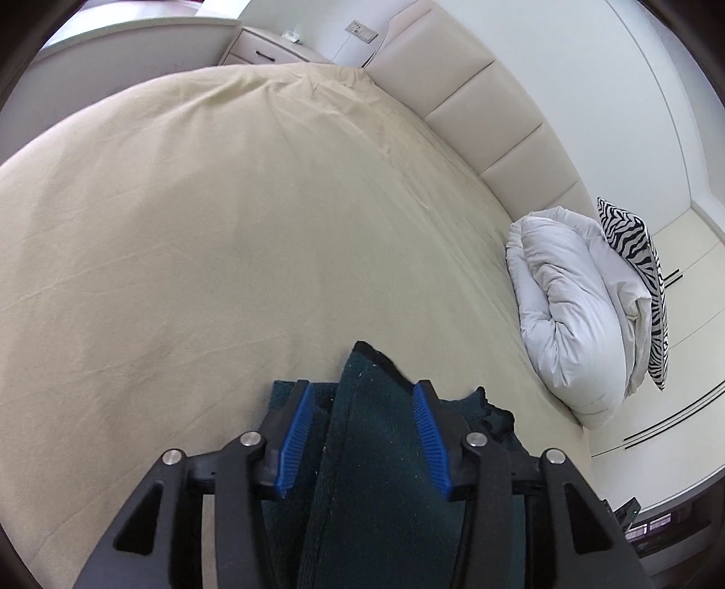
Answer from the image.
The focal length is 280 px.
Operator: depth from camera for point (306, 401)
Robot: Around 101 mm.
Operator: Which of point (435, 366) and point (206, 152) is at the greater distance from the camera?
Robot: Point (435, 366).
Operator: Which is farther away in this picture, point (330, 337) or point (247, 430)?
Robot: Point (330, 337).
